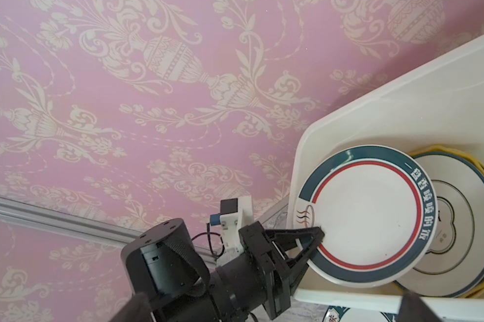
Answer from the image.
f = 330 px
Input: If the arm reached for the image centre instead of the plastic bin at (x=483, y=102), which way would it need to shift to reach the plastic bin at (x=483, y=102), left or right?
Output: Right.
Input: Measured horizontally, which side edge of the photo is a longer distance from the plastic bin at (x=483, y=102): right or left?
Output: Left.
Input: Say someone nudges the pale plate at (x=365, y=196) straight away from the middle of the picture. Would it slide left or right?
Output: Right.
